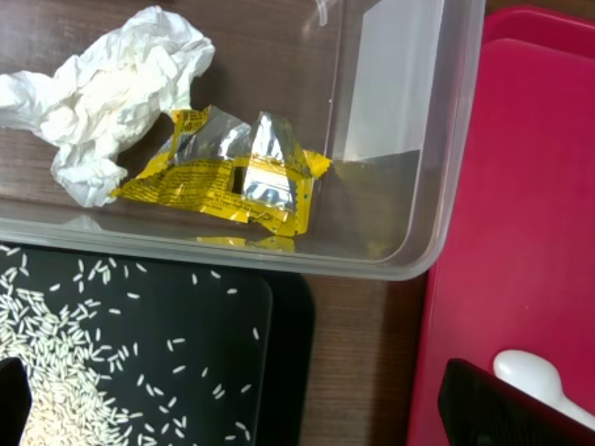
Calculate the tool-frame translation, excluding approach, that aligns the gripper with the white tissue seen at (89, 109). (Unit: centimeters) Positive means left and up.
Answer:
(6.7, 3.6)
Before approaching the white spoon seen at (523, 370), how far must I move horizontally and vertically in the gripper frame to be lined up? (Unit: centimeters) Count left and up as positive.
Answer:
(-18.3, -12.7)
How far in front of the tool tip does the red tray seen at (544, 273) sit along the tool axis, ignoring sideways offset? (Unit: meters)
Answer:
0.168
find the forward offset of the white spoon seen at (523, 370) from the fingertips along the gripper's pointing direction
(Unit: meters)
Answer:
0.132
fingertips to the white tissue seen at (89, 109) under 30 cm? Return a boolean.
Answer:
true
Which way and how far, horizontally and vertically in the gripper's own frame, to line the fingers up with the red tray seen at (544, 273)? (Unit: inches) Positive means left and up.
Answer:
(-8.0, -3.0)
